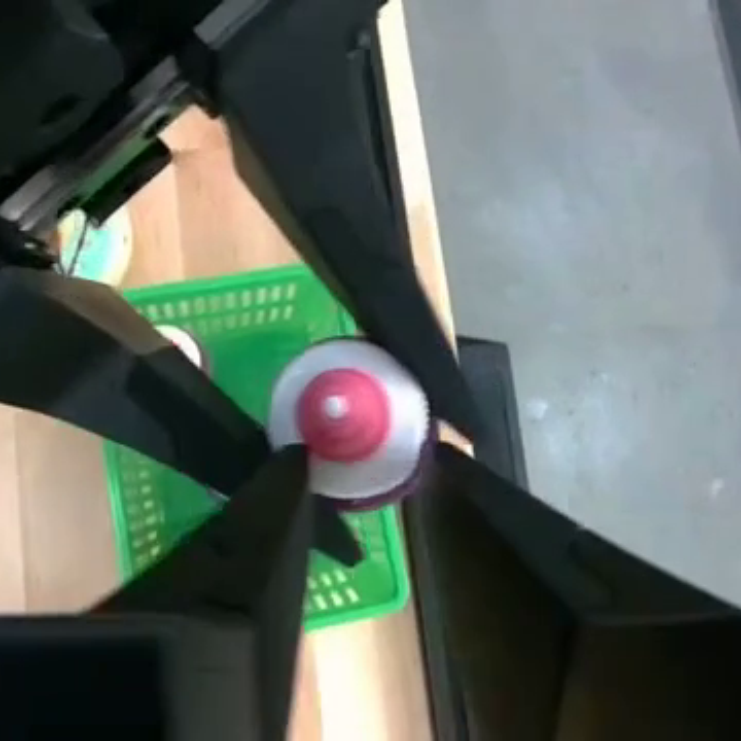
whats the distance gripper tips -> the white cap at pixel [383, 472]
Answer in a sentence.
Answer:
The white cap lies roughly 0.6 cm from the fingertips.
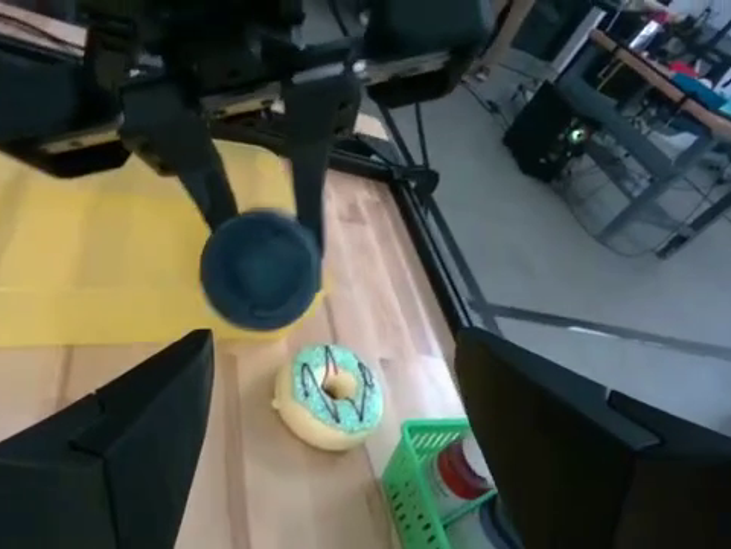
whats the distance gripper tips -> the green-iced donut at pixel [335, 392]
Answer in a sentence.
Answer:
The green-iced donut at pixel [335, 392] lies roughly 27.5 cm from the fingertips.
